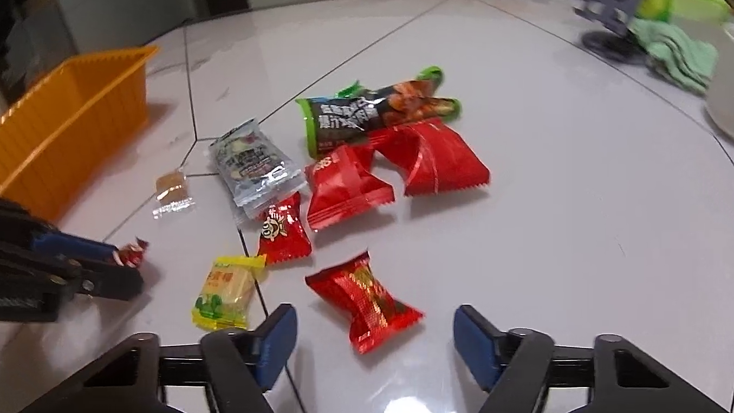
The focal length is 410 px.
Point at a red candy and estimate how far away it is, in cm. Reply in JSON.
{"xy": [343, 186], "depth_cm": 21.7}
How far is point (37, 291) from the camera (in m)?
0.12
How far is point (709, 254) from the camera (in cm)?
18.2
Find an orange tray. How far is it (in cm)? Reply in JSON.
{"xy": [39, 155], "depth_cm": 22.7}
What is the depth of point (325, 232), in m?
0.23
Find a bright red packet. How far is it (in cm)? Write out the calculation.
Position in the image: (349, 284)
Endpoints: (339, 264), (392, 335)
Size in pixels = √((392 - 339)² + (335 - 264)²) = 89 px
Real size ≈ 4.1 cm
Distance = focal length × real size / size in pixels = 410 × 4.1 / 89 = 18.9 cm
